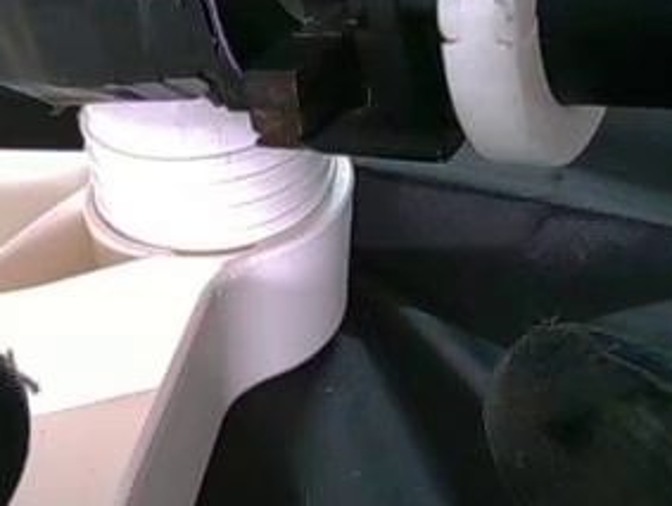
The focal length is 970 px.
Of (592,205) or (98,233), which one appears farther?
(592,205)

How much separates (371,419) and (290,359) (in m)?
0.021

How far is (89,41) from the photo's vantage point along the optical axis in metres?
0.131

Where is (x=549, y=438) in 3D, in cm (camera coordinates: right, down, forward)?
(2.0, 1.7, 9.3)

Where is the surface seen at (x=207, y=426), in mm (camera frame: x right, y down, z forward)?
(-25, 34, 184)

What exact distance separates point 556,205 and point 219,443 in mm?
112

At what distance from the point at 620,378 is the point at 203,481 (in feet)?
0.397

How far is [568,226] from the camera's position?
25.0 centimetres

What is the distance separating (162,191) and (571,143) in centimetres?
7.1

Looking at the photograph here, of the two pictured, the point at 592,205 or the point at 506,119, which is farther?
the point at 592,205

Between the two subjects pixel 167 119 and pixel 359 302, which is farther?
pixel 359 302

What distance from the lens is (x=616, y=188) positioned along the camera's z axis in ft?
0.860

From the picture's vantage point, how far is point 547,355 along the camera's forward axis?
0.096 m

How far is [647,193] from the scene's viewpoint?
0.260 meters

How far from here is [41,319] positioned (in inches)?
6.62

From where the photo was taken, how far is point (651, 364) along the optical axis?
83 millimetres

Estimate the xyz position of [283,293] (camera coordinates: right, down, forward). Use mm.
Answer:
(-11, 8, 190)

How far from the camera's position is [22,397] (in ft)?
0.306

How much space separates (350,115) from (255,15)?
0.065 feet

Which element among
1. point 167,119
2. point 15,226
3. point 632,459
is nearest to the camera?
point 632,459

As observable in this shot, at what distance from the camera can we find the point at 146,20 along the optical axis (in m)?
0.124

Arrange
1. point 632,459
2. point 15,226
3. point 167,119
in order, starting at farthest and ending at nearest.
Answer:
1. point 15,226
2. point 167,119
3. point 632,459

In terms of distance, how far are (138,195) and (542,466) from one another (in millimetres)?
100
